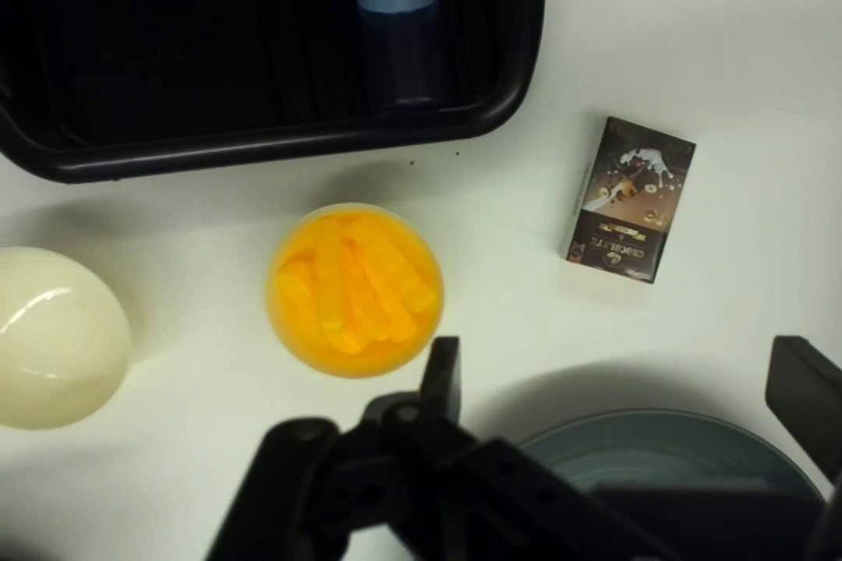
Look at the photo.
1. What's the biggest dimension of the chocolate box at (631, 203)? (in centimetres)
approx. 7.5 cm
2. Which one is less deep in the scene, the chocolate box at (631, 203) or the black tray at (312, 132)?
the black tray
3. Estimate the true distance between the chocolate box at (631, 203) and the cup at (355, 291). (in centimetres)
approx. 14.5 cm
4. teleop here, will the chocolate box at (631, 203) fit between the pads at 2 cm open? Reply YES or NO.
NO
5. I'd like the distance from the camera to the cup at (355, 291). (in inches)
approx. 10.1 in
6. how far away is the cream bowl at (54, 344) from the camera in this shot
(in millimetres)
approx. 270 mm
